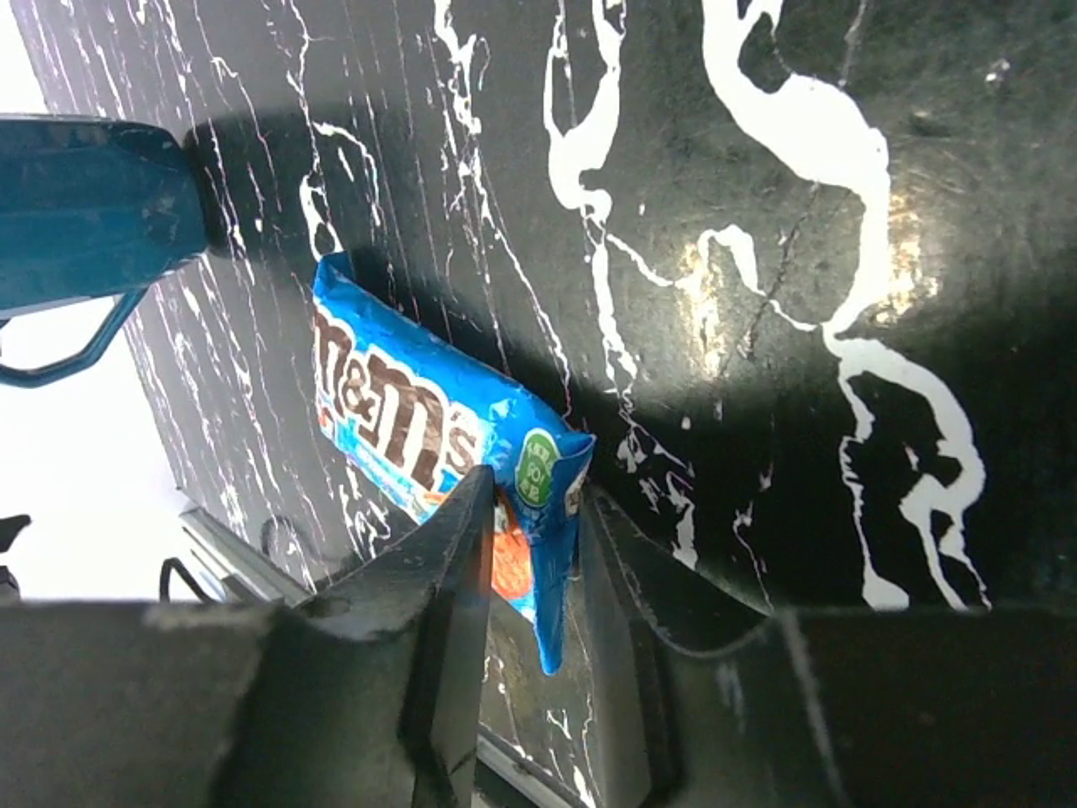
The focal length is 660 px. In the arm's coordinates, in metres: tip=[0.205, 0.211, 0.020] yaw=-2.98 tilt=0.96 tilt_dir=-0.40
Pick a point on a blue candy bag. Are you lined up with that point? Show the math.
Blue candy bag: pixel (416, 411)
Spot straight below the gripper: (537, 497)
Gap right in the image: about -0.039 m
Gap up in the image: about 0.010 m
Image right, in the arm's axes = (cos(yaw), sin(yaw)) = (cos(-2.98), sin(-2.98)) = (-0.987, -0.161)
Image up, in the arm's axes = (-sin(yaw), cos(yaw)) = (0.161, -0.987)
Move = gap right * image right + gap up * image up = -0.039 * (-0.987, -0.161) + 0.010 * (0.161, -0.987) = (0.040, -0.004) m
New position = tip + move = (0.205, 0.211) + (0.040, -0.004) = (0.245, 0.207) m
Distance to move = sqrt(0.040^2 + (-0.004)^2) = 0.040 m
Lined up (within 0.02 m)? 0.040 >= 0.02, so no
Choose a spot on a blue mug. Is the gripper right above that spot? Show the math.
Blue mug: pixel (98, 194)
Spot straight below the gripper: (537, 497)
Gap right in the image: about -0.238 m
Gap up in the image: about 0.053 m
Image right, in the arm's axes = (cos(yaw), sin(yaw)) = (cos(-2.98), sin(-2.98)) = (-0.987, -0.161)
Image up, in the arm's axes = (-sin(yaw), cos(yaw)) = (0.161, -0.987)
Move = gap right * image right + gap up * image up = -0.238 * (-0.987, -0.161) + 0.053 * (0.161, -0.987) = (0.243, -0.014) m
New position = tip + move = (0.205, 0.211) + (0.243, -0.014) = (0.448, 0.197) m
Distance to move = sqrt(0.243^2 + (-0.014)^2) = 0.243 m
Lined up (within 0.02 m)? 0.243 >= 0.02, so no
